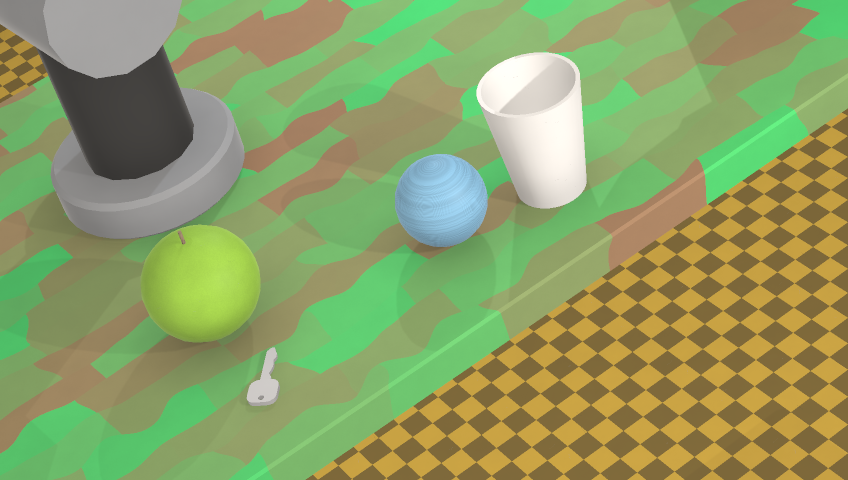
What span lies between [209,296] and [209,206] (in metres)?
0.166

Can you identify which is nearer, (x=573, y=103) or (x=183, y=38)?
(x=573, y=103)

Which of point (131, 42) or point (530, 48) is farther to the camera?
point (530, 48)

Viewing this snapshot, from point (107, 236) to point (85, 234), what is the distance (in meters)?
0.026

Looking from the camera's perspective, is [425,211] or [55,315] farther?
[55,315]

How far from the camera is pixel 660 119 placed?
1345 millimetres

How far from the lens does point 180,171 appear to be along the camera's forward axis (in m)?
1.369

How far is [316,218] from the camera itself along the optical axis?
4.427ft

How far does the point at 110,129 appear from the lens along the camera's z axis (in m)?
1.346

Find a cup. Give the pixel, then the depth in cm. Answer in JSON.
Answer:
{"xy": [540, 137], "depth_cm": 124.8}

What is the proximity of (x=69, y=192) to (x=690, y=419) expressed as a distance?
1.156m

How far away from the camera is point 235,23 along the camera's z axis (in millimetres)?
1567

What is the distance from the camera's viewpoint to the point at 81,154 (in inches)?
55.67

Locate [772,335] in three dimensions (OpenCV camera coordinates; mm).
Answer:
(449, 123, 2413)

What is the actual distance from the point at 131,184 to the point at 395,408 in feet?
0.954

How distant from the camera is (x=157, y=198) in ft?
4.446

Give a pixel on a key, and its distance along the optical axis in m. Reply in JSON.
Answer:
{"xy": [265, 383], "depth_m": 1.228}

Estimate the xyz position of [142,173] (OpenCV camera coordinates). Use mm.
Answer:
(-207, -49, 1373)

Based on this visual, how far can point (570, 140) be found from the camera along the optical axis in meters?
1.263
